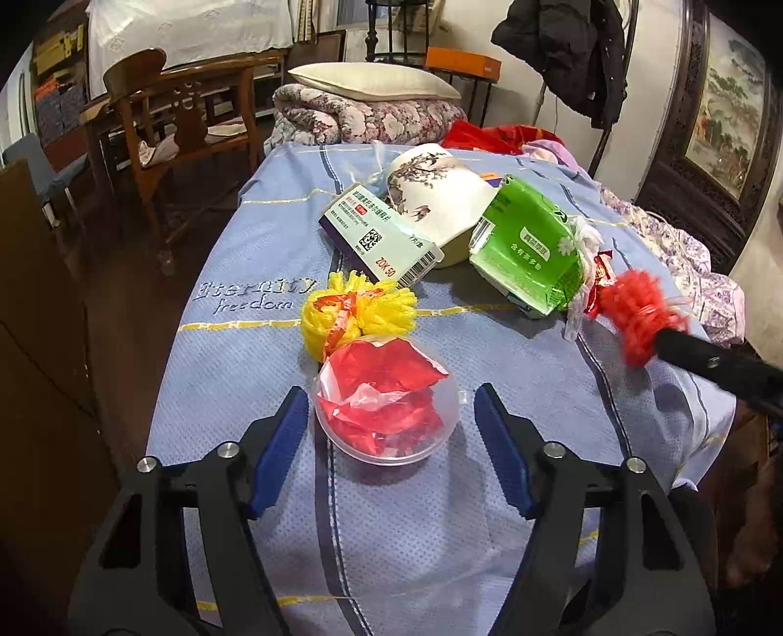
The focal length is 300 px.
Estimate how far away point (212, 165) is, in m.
1.55
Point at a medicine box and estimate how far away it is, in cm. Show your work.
Pixel: (382, 240)
Edges: (355, 267), (400, 215)
Apparent span = √((400 − 355)² + (267 − 215)²) = 69 px
Physical span ≈ 4.4 cm
Distance from the camera = focal length × physical span ÷ apparent span = 300 × 4.4 ÷ 69 = 19.1 cm
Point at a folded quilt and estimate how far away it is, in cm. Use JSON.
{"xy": [372, 113], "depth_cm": 83.3}
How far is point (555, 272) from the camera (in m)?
0.17
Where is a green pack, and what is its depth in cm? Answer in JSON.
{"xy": [529, 255], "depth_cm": 16.9}
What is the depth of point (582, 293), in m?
0.18
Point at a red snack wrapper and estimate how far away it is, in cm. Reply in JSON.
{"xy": [600, 282], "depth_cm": 18.9}
